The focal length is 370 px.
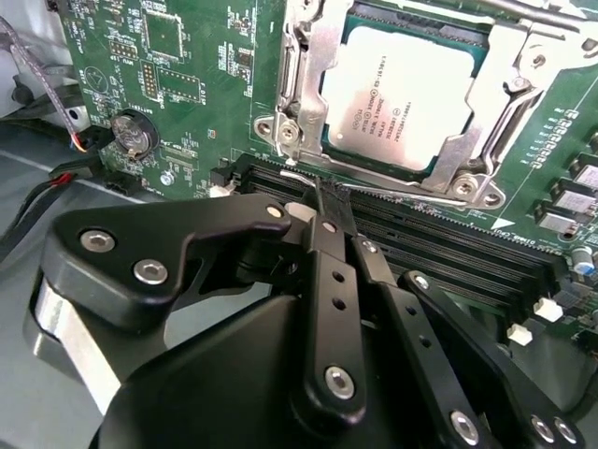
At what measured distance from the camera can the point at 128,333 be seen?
0.229 ft

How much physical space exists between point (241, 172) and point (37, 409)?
0.373 ft

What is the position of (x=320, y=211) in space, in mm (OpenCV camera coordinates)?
(8, -4, 136)

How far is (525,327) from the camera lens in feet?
0.508

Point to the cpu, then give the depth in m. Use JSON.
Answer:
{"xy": [401, 94], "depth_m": 0.119}

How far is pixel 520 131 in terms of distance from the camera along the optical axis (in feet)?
0.385

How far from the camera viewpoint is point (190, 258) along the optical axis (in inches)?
3.56

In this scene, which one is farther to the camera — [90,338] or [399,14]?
[399,14]

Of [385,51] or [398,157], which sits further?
[398,157]

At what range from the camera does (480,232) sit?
152mm

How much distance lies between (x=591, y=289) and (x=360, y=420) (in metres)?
0.136

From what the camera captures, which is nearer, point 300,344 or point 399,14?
point 300,344

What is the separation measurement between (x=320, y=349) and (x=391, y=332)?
2.7 cm

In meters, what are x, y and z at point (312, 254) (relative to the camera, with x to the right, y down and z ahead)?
(0.004, 0.009, 0.105)

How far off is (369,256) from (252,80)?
8.0 cm

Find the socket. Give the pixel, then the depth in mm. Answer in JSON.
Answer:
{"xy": [374, 161], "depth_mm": 144}

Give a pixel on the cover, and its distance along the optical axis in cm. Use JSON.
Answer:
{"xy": [312, 84], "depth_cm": 12.8}

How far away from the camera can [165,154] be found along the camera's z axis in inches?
7.31

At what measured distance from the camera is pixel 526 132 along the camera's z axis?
0.121 metres

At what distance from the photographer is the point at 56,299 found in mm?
72

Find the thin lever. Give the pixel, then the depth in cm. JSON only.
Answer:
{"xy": [411, 192], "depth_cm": 14.9}
